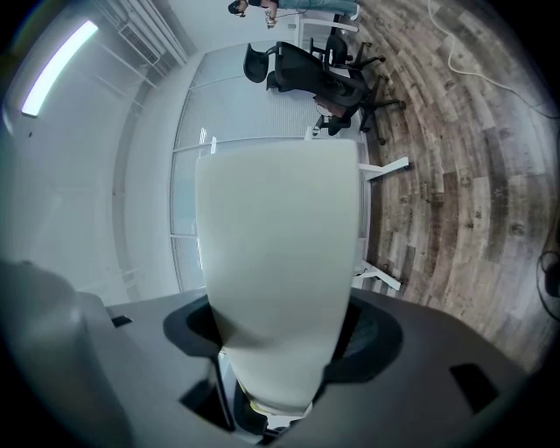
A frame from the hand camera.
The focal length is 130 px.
Tell me how far into the scene point x=178, y=153 sits, measured from the camera. (Unit: mm)
1219 mm.
What depth would a depth sensor at the camera report for point x=283, y=283, in mm?
63 mm.
Give the depth of point x=282, y=194 relative to the camera. (Unit: mm)
58 mm.
Quick one: point x=248, y=225 or point x=309, y=110, which is farther out from the camera?
Point x=309, y=110.
Based on this photo, what's the distance between point x=282, y=194 and point x=248, y=225, in mm?
21 mm.
